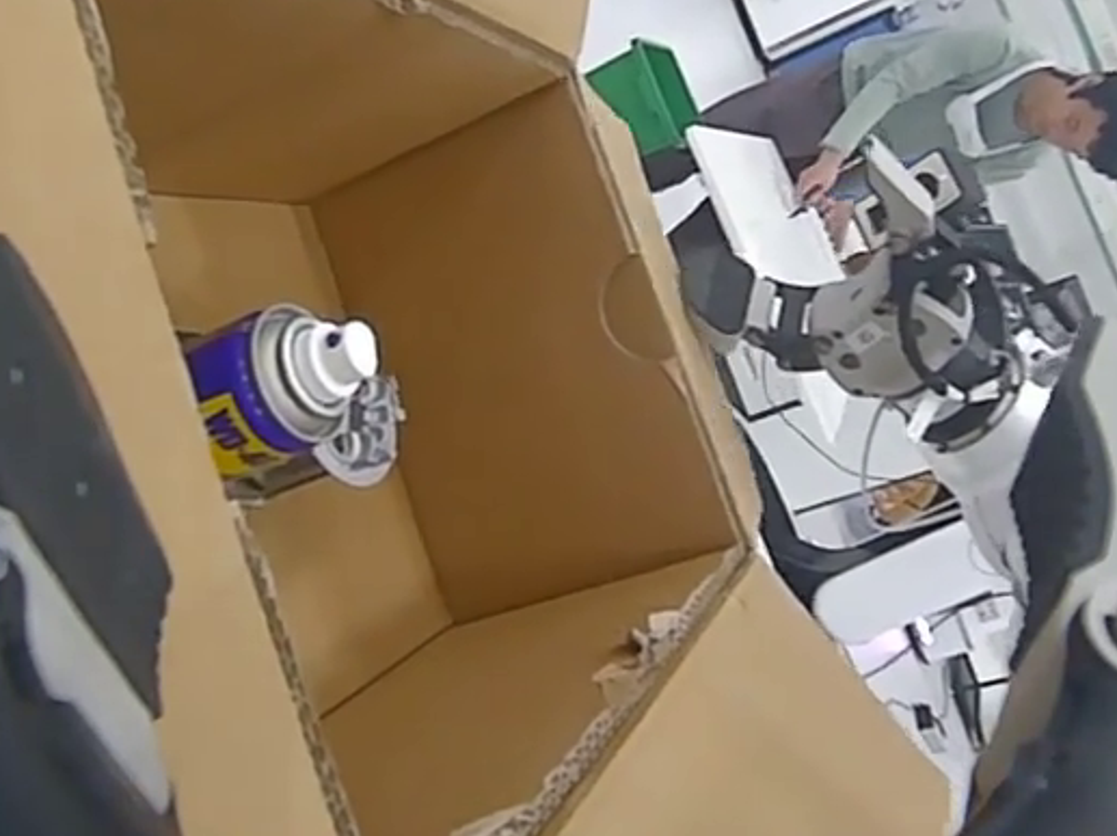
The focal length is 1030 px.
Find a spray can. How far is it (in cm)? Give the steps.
Location: (279, 376)
Edge pixels: (258, 311), (317, 450)
Apparent size = sqrt((317 - 258)^2 + (450 - 311)^2) = 151 px
Real size: about 4.5 cm
Depth = focal length * real size / apparent size = 1030 * 4.5 / 151 = 30.7 cm
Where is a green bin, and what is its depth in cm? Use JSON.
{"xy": [644, 83], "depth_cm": 217.6}
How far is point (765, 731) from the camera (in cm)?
34.4
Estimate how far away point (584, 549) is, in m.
0.453
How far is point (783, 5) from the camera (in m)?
6.244
